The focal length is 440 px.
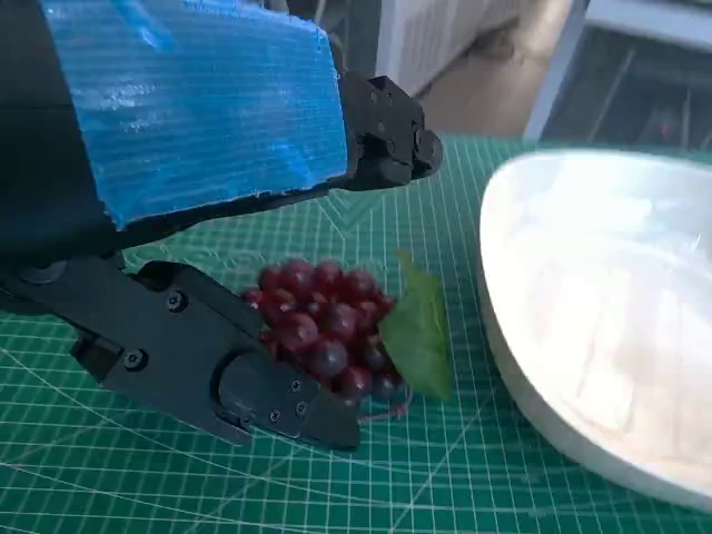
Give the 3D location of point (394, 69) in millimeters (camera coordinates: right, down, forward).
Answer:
(180, -905, 1964)

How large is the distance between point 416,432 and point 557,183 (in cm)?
20.8

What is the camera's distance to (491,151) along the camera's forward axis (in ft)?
1.36

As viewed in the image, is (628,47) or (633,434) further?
(628,47)

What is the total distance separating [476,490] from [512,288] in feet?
0.42

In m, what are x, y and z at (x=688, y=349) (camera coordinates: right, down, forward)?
(0.204, 0.049, 0.264)

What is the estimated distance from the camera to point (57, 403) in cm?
21.6

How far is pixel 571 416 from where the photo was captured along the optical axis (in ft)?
0.58

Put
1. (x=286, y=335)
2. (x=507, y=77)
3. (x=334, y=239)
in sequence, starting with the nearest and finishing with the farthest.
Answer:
(x=286, y=335), (x=334, y=239), (x=507, y=77)

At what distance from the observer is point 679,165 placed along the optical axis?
0.997ft

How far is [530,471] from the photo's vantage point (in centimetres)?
20.9

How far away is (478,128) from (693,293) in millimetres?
1920

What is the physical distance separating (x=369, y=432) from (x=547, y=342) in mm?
122

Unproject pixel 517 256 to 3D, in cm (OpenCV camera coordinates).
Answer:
(11.3, -0.9, 30.1)

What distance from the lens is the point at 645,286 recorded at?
297mm

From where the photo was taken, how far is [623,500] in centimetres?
20.2

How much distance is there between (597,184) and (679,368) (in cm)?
13.7

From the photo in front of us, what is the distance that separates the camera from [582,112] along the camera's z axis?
152.2 centimetres

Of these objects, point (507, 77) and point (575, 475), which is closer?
point (575, 475)

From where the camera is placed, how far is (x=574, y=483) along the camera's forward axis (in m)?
0.21

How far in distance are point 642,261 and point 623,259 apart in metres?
0.01

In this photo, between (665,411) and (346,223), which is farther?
(346,223)

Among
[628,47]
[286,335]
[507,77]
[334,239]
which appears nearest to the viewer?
[286,335]
